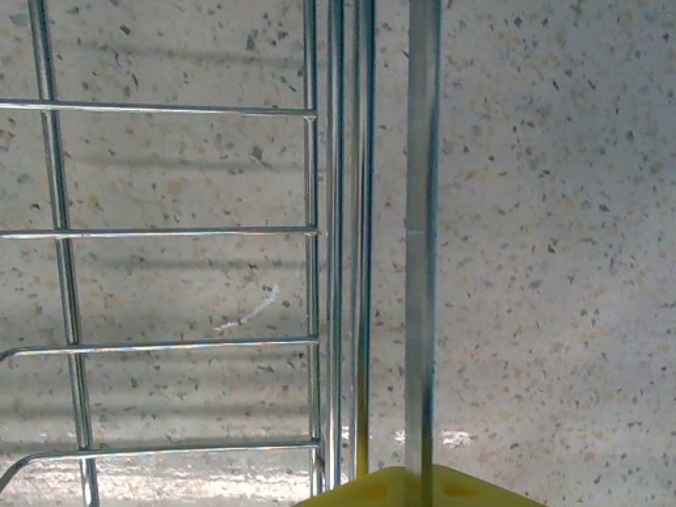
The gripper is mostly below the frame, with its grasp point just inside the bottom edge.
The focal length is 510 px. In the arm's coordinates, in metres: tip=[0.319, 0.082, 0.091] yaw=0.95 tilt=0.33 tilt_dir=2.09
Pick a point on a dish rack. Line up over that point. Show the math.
Dish rack: at (337, 250)
Going straight down, the gripper lands at: (382, 367)
Gap right in the picture ≈ -0.014 m
Gap up in the picture ≈ 0.040 m
Picture right, in the arm's axes = (cos(yaw), sin(yaw)) = (cos(0.95), sin(0.95)) = (0.582, 0.813)
Picture up, in the arm's axes = (-sin(yaw), cos(yaw)) = (-0.813, 0.582)
Move = gap right · picture right + gap up · picture up = -0.014 · (0.582, 0.813) + 0.040 · (-0.813, 0.582) = (-0.041, 0.012) m
New position = tip + move = (0.319, 0.082) + (-0.041, 0.012) = (0.278, 0.094) m
Length of the move = √((-0.041)² + 0.012²) = 0.043 m
Lined up before the move (within 0.02 m)? 0.043 ≥ 0.02, so no
